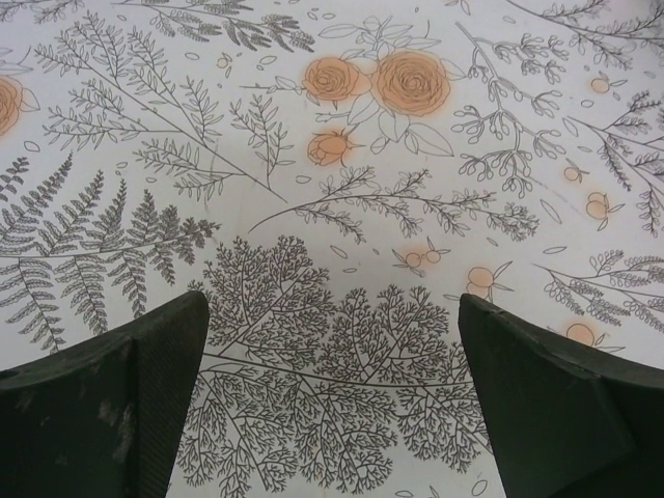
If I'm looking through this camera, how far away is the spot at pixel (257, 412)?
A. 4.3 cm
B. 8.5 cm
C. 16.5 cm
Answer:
C
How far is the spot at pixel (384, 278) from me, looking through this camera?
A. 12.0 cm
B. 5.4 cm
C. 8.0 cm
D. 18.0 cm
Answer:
D
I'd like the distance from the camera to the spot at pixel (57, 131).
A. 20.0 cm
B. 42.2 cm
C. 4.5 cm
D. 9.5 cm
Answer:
A
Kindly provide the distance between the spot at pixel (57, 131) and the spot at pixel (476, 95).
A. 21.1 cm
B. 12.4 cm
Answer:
A
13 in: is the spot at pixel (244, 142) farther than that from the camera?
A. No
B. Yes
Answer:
A
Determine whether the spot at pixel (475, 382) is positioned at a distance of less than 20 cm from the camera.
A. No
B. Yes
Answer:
B
